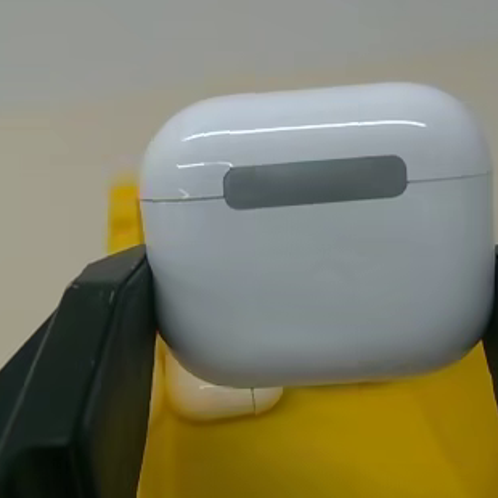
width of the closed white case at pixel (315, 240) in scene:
4.7 centimeters
